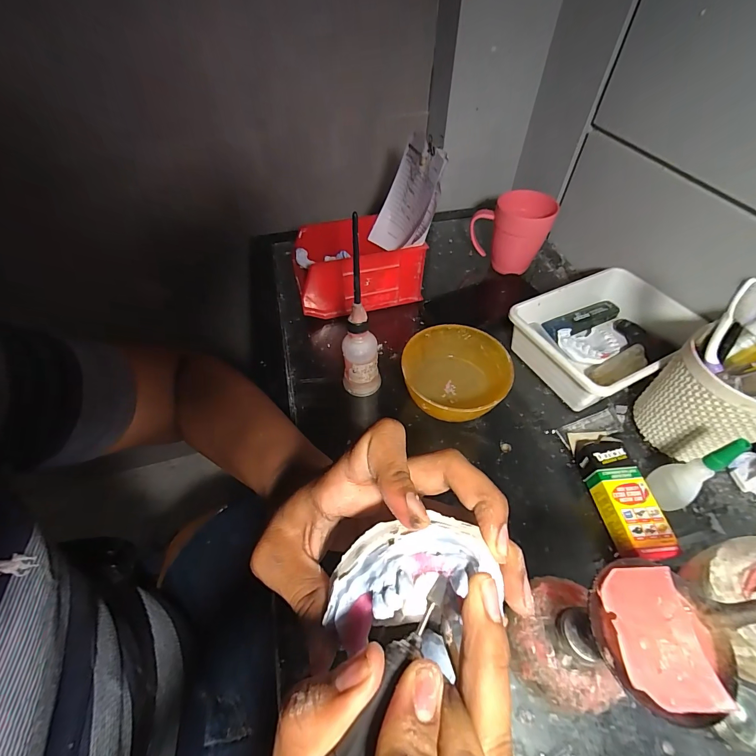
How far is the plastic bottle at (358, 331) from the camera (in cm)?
36.1
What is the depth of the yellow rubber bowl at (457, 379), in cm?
38.8
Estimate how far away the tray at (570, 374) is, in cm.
43.4
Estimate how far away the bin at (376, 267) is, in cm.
50.7
